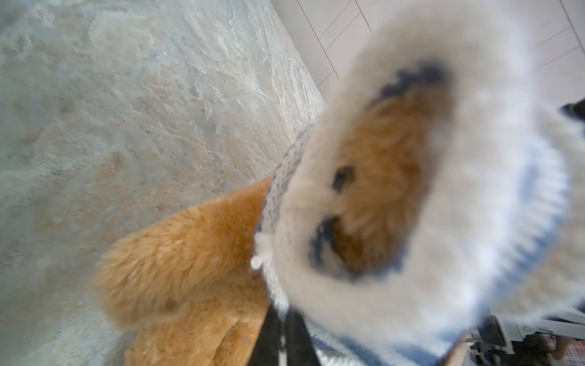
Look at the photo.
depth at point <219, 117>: 13 inches
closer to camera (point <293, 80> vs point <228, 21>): Point <228, 21>
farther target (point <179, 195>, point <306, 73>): Point <306, 73>
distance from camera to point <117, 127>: 9 inches
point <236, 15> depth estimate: 18 inches
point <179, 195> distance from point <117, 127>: 4 inches
